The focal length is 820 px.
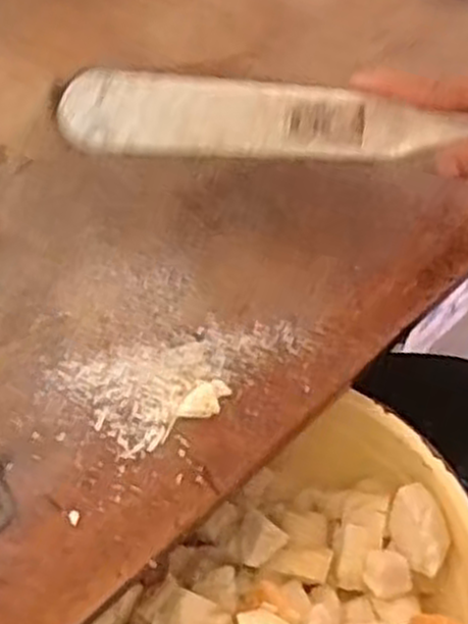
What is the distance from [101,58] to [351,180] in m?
0.18

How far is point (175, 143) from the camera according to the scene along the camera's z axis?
0.40 meters

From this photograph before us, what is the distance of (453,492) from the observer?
0.43 m

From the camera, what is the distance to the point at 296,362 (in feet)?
1.39

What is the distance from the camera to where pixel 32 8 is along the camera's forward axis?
0.51 meters

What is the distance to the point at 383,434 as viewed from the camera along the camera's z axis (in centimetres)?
45.9

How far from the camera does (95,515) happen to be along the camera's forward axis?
0.38m

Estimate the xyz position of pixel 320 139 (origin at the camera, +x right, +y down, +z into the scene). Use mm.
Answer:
(43, -87, 405)

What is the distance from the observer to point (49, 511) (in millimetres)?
383

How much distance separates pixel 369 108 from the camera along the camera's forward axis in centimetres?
40.2

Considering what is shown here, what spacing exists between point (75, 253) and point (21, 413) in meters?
0.09

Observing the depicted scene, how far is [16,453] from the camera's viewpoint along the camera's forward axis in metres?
0.39

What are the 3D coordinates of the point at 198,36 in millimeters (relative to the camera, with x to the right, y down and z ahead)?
(-23, -179, 514)

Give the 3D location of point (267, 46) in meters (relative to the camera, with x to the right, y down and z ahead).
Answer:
(0.022, -0.172, 0.515)

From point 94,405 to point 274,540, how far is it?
12.5cm

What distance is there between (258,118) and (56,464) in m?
0.19

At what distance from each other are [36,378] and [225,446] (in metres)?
0.10

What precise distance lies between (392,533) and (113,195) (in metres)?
0.23
